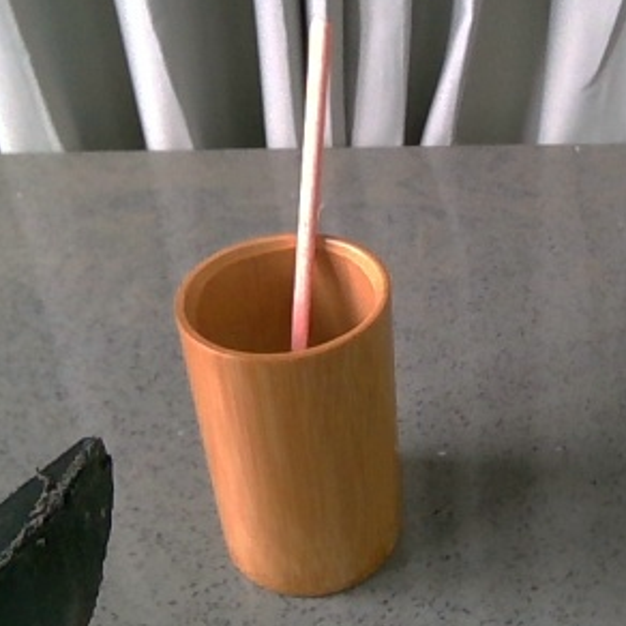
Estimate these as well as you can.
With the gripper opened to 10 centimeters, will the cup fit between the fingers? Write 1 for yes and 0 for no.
1

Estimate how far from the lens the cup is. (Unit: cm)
30.2

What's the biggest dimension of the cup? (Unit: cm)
15.0

